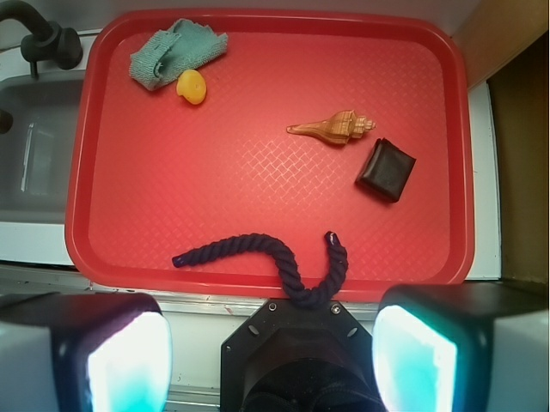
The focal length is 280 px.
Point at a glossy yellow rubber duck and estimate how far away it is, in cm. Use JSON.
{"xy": [192, 87], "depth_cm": 28.4}
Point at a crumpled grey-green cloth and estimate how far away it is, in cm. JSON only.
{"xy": [176, 50], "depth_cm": 30.1}
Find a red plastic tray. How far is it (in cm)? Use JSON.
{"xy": [275, 26], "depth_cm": 30.5}
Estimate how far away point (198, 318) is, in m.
0.287
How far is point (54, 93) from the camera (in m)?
0.318
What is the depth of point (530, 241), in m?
0.255
